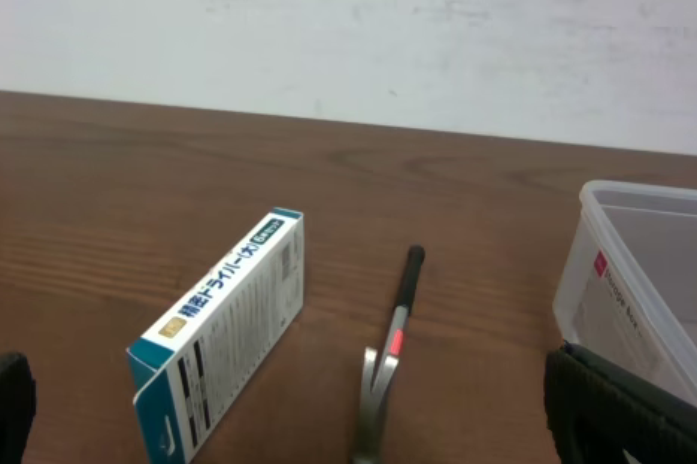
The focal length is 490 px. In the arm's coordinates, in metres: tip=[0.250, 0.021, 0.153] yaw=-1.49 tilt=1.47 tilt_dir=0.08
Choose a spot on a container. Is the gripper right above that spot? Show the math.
Container: at (675, 288)
Spot straight below the gripper: below the image
Offset right in the image ~ 0.259 m
Offset up in the image ~ 0.182 m
Image right, in the arm's axes = (cos(yaw), sin(yaw)) = (cos(-1.49), sin(-1.49)) = (0.081, -0.997)
Image up, in the arm's axes = (-sin(yaw), cos(yaw)) = (0.997, 0.081)
Move = offset right * image right + offset up * image up = 0.259 * (0.081, -0.997) + 0.182 * (0.997, 0.081) = (0.202, -0.243) m
New position = tip + move = (0.250, 0.021) + (0.202, -0.243) = (0.452, -0.222) m
Length of the move = sqrt(0.202**2 + (-0.243)**2) = 0.316 m
Lined up (within 0.02 m)? 0.316 >= 0.02, so no
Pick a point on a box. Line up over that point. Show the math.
Box: at (197, 355)
Spot straight below the gripper: below the image
Offset right in the image ~ -0.043 m
Offset up in the image ~ 0.091 m
Image right, in the arm's axes = (cos(yaw), sin(yaw)) = (cos(-1.49), sin(-1.49)) = (0.081, -0.997)
Image up, in the arm's axes = (-sin(yaw), cos(yaw)) = (0.997, 0.081)
Move = offset right * image right + offset up * image up = -0.043 * (0.081, -0.997) + 0.091 * (0.997, 0.081) = (0.087, 0.050) m
New position = tip + move = (0.250, 0.021) + (0.087, 0.050) = (0.337, 0.071) m
Length of the move = sqrt(0.087**2 + 0.050**2) = 0.100 m
Lined up before the move (within 0.02 m)? 0.100 >= 0.02, so no
